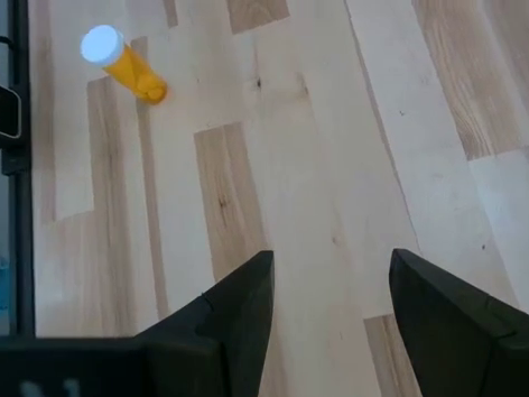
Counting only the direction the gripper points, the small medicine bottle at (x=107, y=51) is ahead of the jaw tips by 0.15 meters.
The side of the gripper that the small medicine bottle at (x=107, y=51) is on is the left.
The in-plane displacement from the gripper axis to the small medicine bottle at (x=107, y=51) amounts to 0.13 meters to the left and 0.07 meters up.
